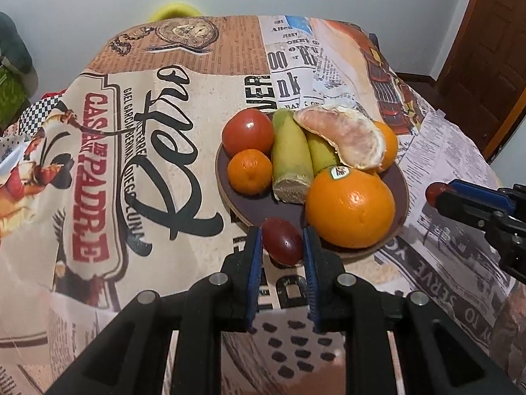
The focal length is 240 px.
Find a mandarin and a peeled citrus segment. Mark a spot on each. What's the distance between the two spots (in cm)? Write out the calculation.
Mandarin: pixel (249, 170), depth ≈ 18.4 cm
Peeled citrus segment: pixel (342, 135), depth ≈ 20.5 cm
Gap across the image ≈ 8.4 cm
Depth gap = 20.5 − 18.4 = 2.1 cm
Straight-line distance = √(gap across the image² + depth gap²) = √(8.4² + 2.1²) = 8.7 cm
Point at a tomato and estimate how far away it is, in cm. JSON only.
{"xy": [247, 131], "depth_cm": 20.3}
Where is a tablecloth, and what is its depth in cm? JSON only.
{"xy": [136, 163], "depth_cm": 20.5}
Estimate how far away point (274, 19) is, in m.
0.47
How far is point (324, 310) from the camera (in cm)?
6.7
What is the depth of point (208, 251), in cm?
17.3
